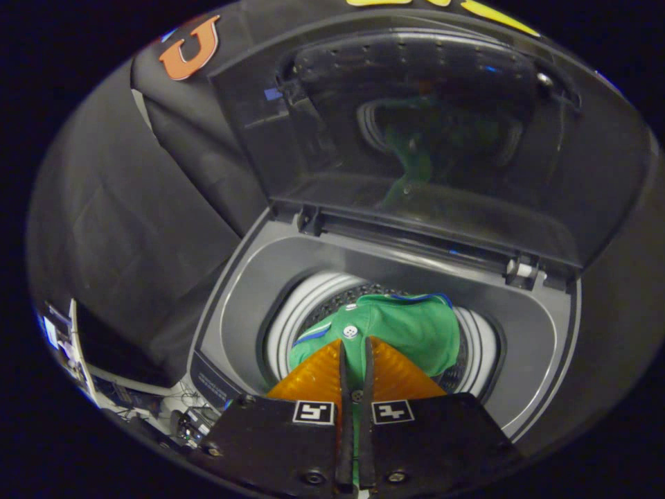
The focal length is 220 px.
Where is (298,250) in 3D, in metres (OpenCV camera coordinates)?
(-0.044, 0.001, 0.285)

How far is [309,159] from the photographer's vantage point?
0.198 m

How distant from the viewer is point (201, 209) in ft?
2.661

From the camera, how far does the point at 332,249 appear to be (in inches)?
10.33

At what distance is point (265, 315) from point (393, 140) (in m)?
0.269

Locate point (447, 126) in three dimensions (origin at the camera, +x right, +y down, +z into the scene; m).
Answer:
(0.077, -0.101, 0.118)

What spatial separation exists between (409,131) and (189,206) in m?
0.911

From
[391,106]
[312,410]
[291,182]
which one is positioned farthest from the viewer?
[291,182]

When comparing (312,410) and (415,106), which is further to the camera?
(415,106)

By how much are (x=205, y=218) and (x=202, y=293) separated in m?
0.485

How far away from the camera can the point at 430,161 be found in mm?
150

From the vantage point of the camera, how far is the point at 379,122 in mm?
140

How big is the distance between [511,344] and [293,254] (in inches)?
11.53

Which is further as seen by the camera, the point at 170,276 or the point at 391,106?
the point at 170,276

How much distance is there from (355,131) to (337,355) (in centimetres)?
18.3

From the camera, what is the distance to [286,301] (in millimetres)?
300

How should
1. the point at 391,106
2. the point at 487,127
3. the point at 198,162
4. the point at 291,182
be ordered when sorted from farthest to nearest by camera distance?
the point at 198,162 > the point at 291,182 > the point at 391,106 > the point at 487,127

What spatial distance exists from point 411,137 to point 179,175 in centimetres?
88.3

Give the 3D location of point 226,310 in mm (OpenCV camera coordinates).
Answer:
(-120, 76, 218)

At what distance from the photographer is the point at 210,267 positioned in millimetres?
991

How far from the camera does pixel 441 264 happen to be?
0.205 m

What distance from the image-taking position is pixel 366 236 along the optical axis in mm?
246

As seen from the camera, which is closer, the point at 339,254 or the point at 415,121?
the point at 415,121
